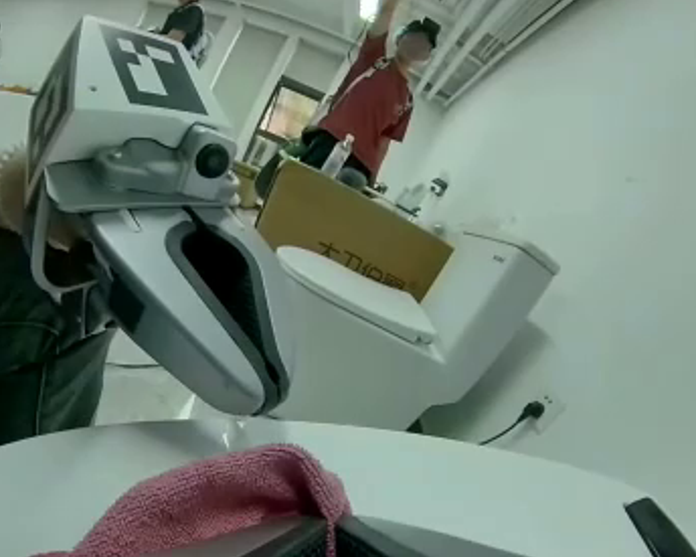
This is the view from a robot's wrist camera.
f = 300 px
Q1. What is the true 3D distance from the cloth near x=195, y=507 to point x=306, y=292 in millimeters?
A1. 601 mm.

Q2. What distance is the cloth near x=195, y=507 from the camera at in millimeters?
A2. 79 mm.

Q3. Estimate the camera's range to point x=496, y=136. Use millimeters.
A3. 1851 mm.

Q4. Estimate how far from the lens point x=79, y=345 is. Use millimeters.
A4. 202 mm.

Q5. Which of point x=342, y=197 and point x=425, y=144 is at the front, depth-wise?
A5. Point x=342, y=197.

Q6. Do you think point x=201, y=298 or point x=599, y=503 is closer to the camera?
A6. Point x=201, y=298.

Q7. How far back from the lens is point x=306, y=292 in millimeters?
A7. 677 mm.

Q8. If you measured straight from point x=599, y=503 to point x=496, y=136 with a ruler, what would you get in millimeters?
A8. 2123 mm.

